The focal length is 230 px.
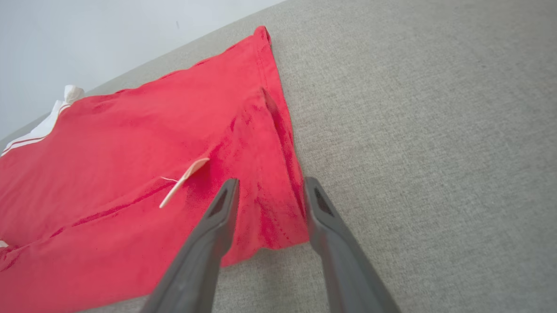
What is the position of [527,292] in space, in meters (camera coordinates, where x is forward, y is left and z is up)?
(0.089, -0.108, -0.059)

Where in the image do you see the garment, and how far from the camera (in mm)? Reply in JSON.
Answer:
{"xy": [141, 147], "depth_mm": 216}

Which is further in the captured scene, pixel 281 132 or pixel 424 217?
pixel 281 132

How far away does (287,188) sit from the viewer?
13.6 centimetres

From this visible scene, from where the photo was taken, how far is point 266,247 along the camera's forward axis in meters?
0.13

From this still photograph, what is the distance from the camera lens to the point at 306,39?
24.8cm

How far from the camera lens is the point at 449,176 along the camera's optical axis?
0.412 ft

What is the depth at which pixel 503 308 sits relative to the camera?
0.09 metres

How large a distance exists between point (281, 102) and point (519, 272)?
17.2 centimetres

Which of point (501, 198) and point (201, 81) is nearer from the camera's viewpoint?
point (501, 198)

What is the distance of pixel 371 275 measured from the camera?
0.205 feet

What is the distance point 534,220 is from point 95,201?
29.5cm

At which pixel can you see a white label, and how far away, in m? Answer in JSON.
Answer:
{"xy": [180, 182], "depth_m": 0.160}

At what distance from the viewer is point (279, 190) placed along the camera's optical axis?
13.7 cm

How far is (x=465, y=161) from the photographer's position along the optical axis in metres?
0.13

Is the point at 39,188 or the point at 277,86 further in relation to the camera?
the point at 39,188

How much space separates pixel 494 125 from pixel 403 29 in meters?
0.12

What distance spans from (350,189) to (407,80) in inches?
3.86

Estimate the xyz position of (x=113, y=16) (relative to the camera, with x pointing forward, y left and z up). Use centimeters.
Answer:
(50.2, 34.9, 29.6)
